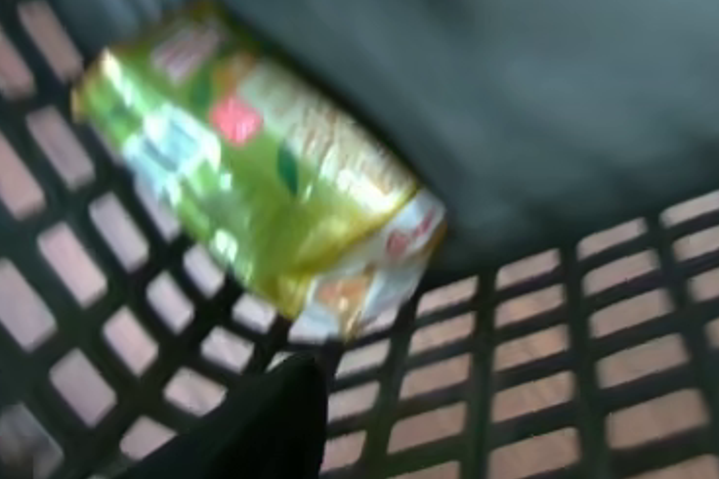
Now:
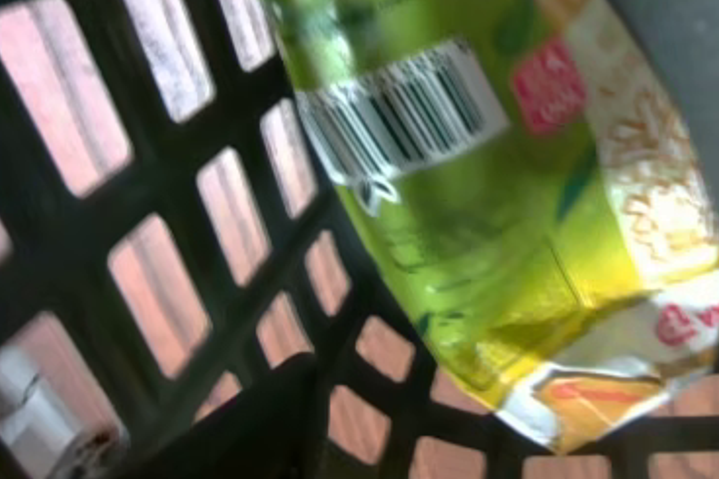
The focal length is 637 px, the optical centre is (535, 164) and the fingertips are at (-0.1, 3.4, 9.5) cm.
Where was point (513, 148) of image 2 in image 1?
[228, 152]
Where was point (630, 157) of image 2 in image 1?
[315, 144]
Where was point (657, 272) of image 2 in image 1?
[375, 213]
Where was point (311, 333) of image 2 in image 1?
[195, 300]
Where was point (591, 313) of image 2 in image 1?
[343, 246]
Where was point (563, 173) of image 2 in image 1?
[272, 161]
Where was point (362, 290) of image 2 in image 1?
[235, 279]
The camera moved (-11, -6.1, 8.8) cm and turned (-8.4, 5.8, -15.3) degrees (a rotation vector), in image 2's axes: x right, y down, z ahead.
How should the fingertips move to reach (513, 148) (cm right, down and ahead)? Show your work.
In image 1: (228, 152)
Lens distortion: small
Without the rotation = (228, 152) rotated by (8.4, -5.8, 15.3) degrees = (165, -42)
Shift in x = 165 - 513 = -348 px
Pixels from centre = 165 - 535 = -370 px
Depth = (focal length * move right - pixels from centre * move ahead) / shift = (637 * (-11) - (-370) * 8.8) / (-348) = (-7007 - (-3256)) / (-348) = -3751 / (-348) = 10.8 cm
Right of the camera = (x - centre x) * depth / focal length = (513 - 535) * 10.8 / 637 = -0.4 cm
Down from the camera = (y - centre y) * depth / focal length = (148 - 164) * 10.8 / 637 = -0.3 cm
From the fingertips = (right, down, depth) - fingertips = (-0.4, -0.3, 10.8) - (-0.1, 3.4, 9.5) = (-0.3, -3.7, 1.3) cm
Between the fingers? no
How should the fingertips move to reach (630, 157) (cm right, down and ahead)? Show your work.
In image 1: (315, 144)
Lens distortion: small
Without the rotation = (315, 144) rotated by (8.4, -5.8, 15.3) degrees = (262, -23)
Shift in x = 262 - 630 = -368 px
Pixels from centre = 262 - 535 = -273 px
Depth = (focal length * move right - pixels from centre * move ahead) / shift = (637 * (-11) - (-273) * 8.8) / (-368) = (-7007 - (-2402.4)) / (-368) = -4604.6 / (-368) = 12.5 cm
Right of the camera = (x - centre x) * depth / focal length = (630 - 535) * 12.5 / 637 = 1.9 cm
Down from the camera = (y - centre y) * depth / focal length = (157 - 164) * 12.5 / 637 = -0.1 cm
From the fingertips = (right, down, depth) - fingertips = (1.9, -0.1, 12.5) - (-0.1, 3.4, 9.5) = (2.0, -3.5, 3.0) cm
Between the fingers? no
